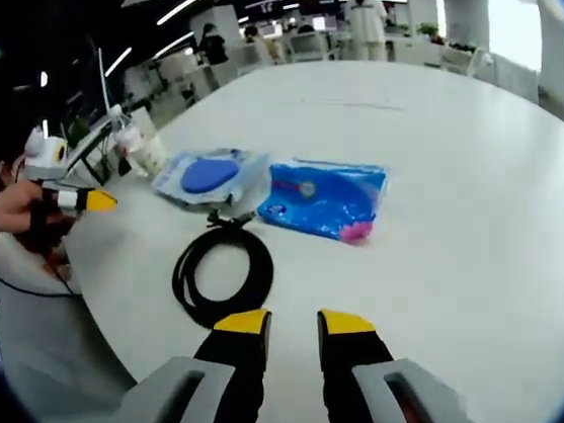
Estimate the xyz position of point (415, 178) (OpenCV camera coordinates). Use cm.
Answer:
(16.4, -4.0, 22.5)

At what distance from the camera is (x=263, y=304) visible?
0.568ft

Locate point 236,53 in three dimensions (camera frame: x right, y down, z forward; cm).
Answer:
(-60.1, -202.4, 215.7)

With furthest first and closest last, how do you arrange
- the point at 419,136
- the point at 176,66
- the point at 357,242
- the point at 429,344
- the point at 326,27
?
the point at 176,66 > the point at 326,27 > the point at 419,136 > the point at 357,242 > the point at 429,344

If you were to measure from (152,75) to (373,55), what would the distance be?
14.041 ft

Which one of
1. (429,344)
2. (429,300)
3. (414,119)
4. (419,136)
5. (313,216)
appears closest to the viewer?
(429,344)

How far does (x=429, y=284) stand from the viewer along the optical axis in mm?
144

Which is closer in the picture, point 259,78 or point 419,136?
point 419,136

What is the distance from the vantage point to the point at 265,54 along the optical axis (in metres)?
2.151

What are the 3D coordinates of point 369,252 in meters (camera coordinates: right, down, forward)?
(0.079, 0.038, 0.182)

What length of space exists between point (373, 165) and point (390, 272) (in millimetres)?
150

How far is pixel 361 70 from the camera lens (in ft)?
1.997

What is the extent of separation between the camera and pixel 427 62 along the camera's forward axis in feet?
6.011

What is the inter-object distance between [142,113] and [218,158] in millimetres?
1845

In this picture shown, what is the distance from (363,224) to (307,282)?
76 millimetres

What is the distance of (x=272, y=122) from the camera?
410 millimetres

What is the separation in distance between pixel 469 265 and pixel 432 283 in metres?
0.047

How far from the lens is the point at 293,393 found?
117mm

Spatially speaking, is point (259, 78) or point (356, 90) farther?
point (259, 78)

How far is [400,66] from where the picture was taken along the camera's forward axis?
0.622 m

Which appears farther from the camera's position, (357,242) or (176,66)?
(176,66)

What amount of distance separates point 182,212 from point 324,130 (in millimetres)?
263

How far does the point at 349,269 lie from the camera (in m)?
0.176
